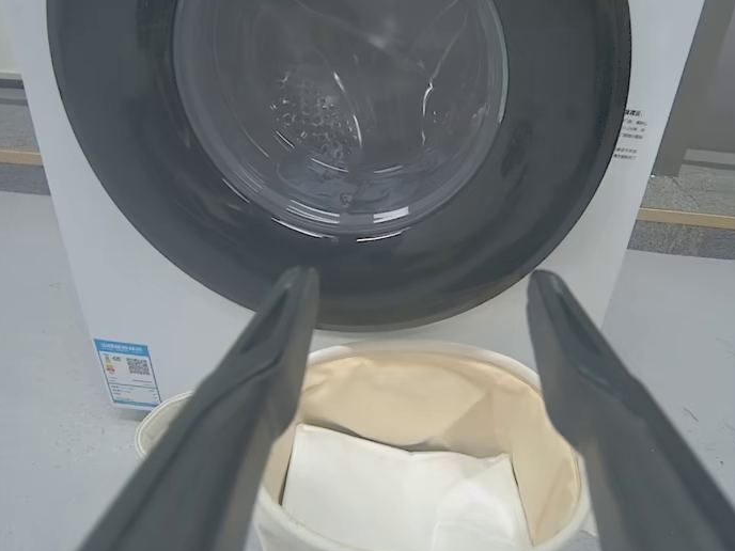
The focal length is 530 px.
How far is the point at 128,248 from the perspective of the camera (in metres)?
0.591

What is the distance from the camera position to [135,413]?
0.769 m

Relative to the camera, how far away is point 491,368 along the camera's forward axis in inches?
22.40

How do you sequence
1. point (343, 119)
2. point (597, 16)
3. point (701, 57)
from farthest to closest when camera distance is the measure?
point (701, 57), point (343, 119), point (597, 16)

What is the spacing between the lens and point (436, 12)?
1.348 feet

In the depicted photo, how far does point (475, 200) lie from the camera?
47.7 centimetres

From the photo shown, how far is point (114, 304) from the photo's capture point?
64.1 cm

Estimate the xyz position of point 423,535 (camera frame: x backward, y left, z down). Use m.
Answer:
(-0.550, -0.058, 0.263)

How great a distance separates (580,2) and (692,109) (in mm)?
1151

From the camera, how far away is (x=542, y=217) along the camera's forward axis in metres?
0.454

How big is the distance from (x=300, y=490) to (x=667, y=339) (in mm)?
751

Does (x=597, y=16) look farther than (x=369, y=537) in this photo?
No

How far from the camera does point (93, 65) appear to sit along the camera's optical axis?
17.69 inches

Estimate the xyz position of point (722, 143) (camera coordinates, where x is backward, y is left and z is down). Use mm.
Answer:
(-1300, -981, -361)

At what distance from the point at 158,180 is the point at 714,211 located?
120.2 centimetres

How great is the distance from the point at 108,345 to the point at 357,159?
39.0 cm

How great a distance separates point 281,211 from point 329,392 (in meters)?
0.200

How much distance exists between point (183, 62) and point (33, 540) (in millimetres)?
537

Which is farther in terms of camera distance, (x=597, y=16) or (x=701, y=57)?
(x=701, y=57)

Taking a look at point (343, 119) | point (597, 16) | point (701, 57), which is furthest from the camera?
point (701, 57)

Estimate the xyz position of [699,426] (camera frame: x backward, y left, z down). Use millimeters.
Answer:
(-762, -509, 237)

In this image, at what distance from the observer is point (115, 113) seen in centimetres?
47.8
